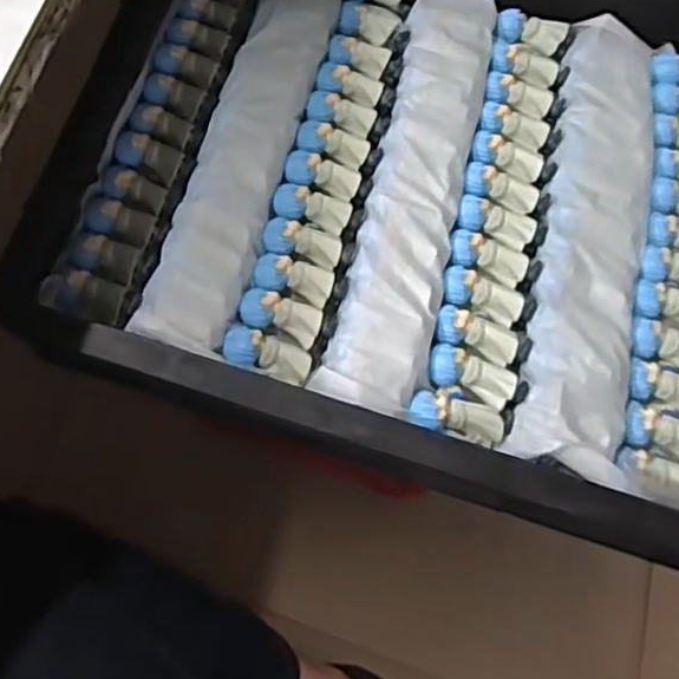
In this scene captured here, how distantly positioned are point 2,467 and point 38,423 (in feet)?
0.22

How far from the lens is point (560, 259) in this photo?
1.726ft

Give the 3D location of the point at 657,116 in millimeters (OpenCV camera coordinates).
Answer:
(235, -174, 576)

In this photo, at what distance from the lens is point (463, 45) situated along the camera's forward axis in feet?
1.83

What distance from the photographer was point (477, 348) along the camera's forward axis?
20.36 inches

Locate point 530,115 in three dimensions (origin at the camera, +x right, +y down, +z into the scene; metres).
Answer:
(0.143, -0.176, 0.569)

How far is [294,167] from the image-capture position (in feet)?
1.73

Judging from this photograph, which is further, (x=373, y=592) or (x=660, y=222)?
(x=373, y=592)

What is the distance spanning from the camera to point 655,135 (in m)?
0.57

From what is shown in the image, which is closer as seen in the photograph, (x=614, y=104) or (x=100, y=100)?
(x=100, y=100)

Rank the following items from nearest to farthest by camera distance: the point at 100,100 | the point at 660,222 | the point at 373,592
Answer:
1. the point at 100,100
2. the point at 660,222
3. the point at 373,592

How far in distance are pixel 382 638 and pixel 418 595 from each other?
71 millimetres

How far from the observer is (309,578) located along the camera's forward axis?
1038 mm

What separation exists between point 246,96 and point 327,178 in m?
0.09

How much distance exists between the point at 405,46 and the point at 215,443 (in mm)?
635

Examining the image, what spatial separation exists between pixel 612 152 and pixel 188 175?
30.9 cm

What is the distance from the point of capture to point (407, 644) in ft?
3.42

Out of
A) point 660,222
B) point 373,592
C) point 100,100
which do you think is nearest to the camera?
point 100,100

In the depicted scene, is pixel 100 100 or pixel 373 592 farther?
pixel 373 592

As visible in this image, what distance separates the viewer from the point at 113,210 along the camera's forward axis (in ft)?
1.63

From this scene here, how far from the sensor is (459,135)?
537 millimetres

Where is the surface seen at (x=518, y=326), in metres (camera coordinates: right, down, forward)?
(0.116, -0.015, 0.524)

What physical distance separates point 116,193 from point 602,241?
0.34 metres
